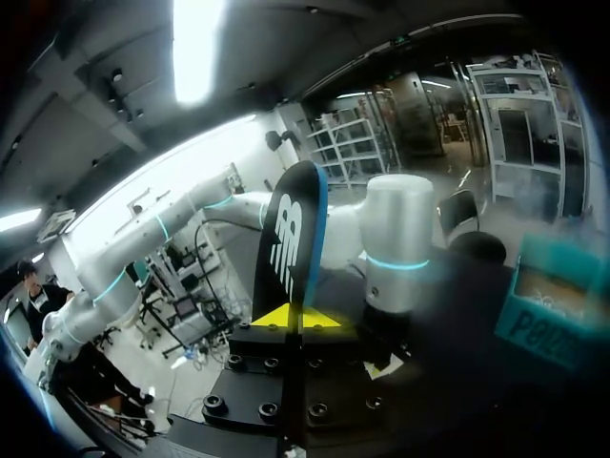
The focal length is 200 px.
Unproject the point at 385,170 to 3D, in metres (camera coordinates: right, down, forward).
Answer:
(1.630, -1.143, 3.412)

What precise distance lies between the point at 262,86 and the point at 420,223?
18.063ft

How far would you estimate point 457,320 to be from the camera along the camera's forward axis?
39.4cm

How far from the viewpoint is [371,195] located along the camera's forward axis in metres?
0.250

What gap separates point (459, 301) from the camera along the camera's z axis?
0.440 meters

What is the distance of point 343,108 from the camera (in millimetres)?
4431

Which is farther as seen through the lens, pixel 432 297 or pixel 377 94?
pixel 377 94

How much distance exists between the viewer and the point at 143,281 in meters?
1.757

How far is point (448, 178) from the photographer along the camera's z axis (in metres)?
2.872

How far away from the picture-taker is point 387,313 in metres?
0.265

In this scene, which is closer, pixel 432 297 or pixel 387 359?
pixel 387 359

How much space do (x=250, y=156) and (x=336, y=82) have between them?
2.968 meters

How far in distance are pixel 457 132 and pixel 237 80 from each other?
587.5 centimetres

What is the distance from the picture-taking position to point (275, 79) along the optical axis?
13.128ft

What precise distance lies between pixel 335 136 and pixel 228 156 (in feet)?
8.393

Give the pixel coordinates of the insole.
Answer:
(291,235)

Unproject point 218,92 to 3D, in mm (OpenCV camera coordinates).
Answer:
(-1805, -3148, 3501)

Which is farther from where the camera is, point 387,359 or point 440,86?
point 440,86
